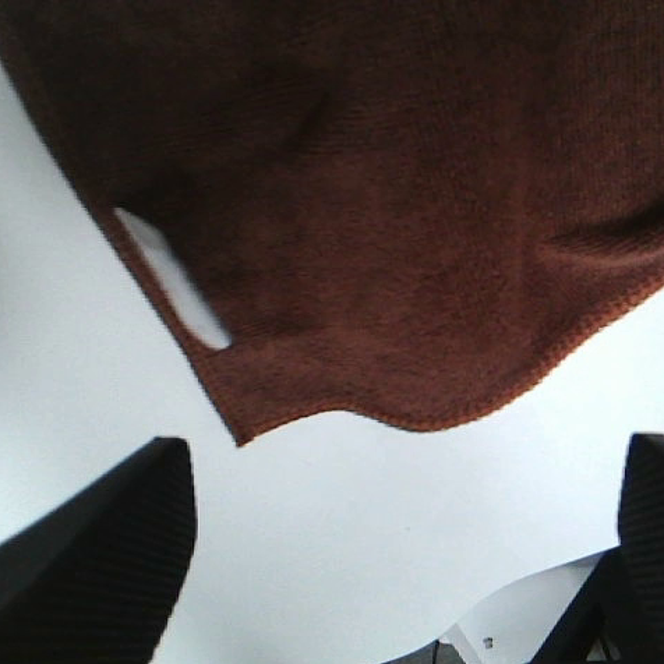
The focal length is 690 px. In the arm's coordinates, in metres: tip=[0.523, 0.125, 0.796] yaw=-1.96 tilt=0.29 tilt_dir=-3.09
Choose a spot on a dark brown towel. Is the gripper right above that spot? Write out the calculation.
Dark brown towel: pixel (412, 195)
Where the gripper would land: (377, 305)
Error right in the picture ~ 0.007 m
Error up in the picture ~ 0.030 m
Picture right, in the arm's axes = (cos(yaw), sin(yaw)) = (cos(-1.96), sin(-1.96)) = (-0.379, -0.925)
Picture up, in the arm's axes = (-sin(yaw), cos(yaw)) = (0.925, -0.379)
Move = error right * picture right + error up * picture up = 0.007 * (-0.379, -0.925) + 0.030 * (0.925, -0.379) = (0.025, -0.018) m
Goal = tip + move = (0.523, 0.125) + (0.025, -0.018) = (0.548, 0.107) m
Length of the move = sqrt(0.025**2 + (-0.018)**2) = 0.031 m
Lined up (within 0.02 m)? 0.031 >= 0.02, so no
